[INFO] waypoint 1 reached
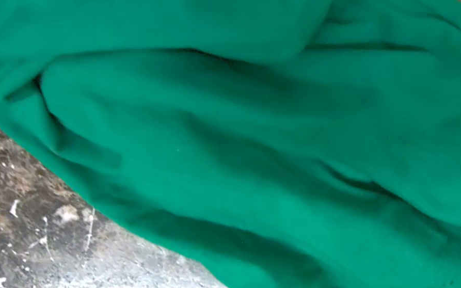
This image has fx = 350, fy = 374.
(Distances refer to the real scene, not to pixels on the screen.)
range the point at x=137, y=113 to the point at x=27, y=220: 11.3 centimetres
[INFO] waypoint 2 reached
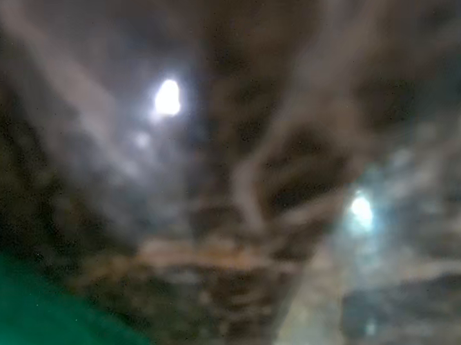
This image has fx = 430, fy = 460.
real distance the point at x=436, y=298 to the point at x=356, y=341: 1.3 centimetres
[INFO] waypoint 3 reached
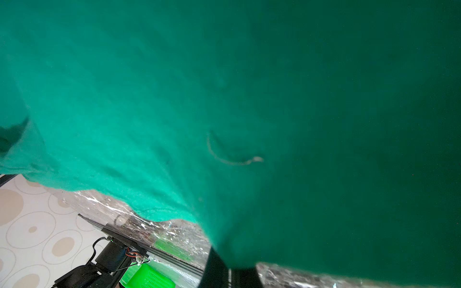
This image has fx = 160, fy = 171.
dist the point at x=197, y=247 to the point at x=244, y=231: 8.9 centimetres
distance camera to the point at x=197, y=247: 16.6 centimetres
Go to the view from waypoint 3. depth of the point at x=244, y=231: 10.4 centimetres
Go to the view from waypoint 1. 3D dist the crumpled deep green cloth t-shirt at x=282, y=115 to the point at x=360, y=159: 5.8 centimetres
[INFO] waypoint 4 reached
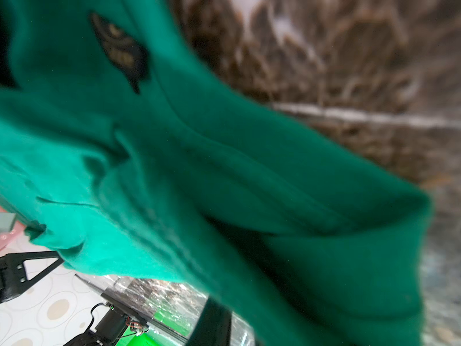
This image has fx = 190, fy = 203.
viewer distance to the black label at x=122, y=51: 5.5 centimetres
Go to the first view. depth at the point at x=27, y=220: 26.2 centimetres
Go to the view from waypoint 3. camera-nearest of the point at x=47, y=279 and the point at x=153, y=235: the point at x=153, y=235
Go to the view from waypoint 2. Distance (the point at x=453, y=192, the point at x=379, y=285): 1.3 centimetres
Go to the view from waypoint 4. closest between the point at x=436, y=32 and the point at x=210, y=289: the point at x=436, y=32
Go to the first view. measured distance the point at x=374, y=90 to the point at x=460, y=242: 11.3 centimetres
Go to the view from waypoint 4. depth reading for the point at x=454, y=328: 5.8 centimetres
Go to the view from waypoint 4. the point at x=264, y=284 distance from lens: 6.8 centimetres
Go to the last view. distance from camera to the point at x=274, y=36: 3.8 centimetres
